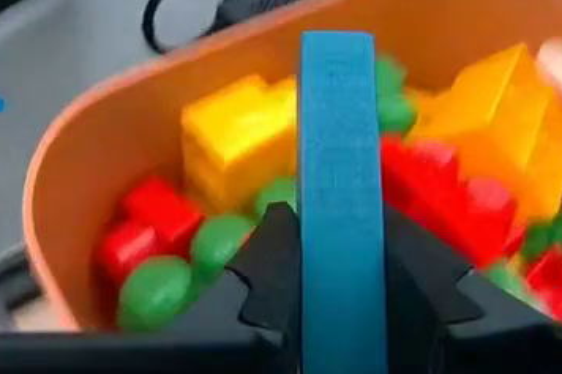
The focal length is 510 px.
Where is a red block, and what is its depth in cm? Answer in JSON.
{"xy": [153, 204], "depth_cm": 21.1}
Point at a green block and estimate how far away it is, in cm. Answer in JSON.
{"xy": [157, 294], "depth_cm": 18.3}
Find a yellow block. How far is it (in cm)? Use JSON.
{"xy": [501, 117], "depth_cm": 25.4}
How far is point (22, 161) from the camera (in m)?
1.173
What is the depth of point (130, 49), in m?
1.415
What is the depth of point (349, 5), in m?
0.243
